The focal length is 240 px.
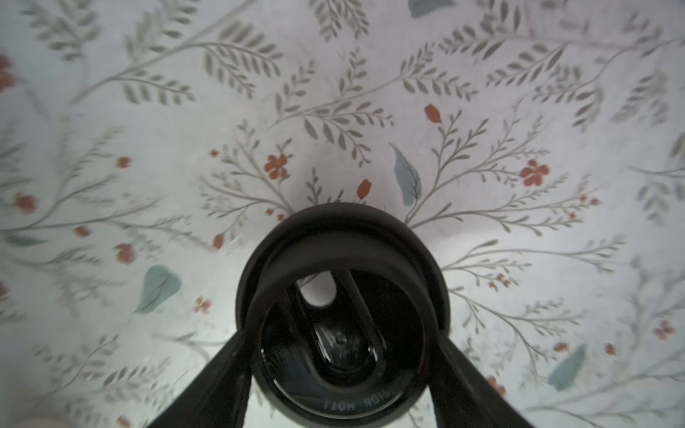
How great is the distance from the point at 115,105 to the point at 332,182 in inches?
4.64

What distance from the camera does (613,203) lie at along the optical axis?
5.32 inches

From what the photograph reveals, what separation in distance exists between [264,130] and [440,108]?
0.093m

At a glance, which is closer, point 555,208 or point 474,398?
point 474,398

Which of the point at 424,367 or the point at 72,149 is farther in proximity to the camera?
the point at 72,149

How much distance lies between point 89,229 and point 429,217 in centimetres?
19.1

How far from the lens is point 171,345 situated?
0.145m

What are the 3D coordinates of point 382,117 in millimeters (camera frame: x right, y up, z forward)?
(23, 45, 126)

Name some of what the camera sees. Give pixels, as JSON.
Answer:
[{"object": "glossy black round plastic lid", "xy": [341, 237]}]

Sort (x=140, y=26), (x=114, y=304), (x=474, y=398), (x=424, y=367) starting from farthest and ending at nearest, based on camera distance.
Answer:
(x=114, y=304) → (x=140, y=26) → (x=424, y=367) → (x=474, y=398)

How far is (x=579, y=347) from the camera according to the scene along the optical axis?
149mm

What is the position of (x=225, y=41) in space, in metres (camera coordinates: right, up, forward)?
(-0.057, 0.078, 0.119)

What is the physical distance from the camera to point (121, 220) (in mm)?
133

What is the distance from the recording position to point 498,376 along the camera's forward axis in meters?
0.151

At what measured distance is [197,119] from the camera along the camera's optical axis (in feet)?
0.410

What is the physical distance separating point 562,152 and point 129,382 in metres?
0.284

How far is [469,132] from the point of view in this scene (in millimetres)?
128

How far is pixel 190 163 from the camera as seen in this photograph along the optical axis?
0.129 meters
